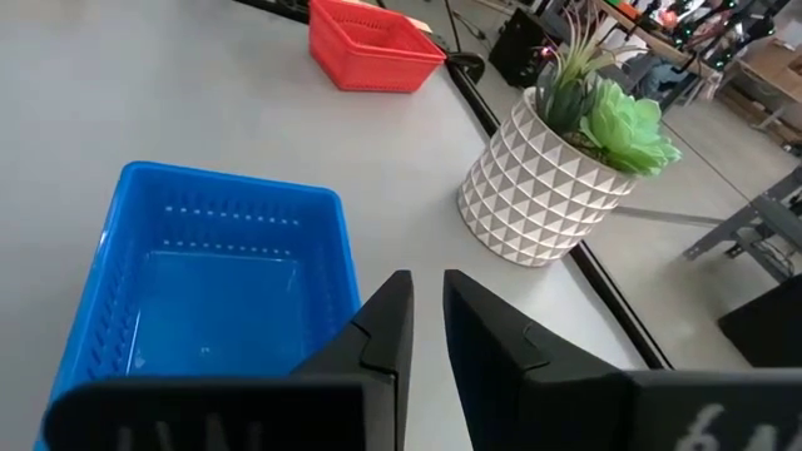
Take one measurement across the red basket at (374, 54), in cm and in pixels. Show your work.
True size ≈ 16.4 cm
Edge pixels: (310, 43), (439, 49)
Size in pixels = √((439 - 310)² + (49 - 43)²) = 129 px
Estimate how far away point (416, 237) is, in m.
0.36
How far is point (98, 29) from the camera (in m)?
0.37
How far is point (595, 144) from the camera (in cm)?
31.8
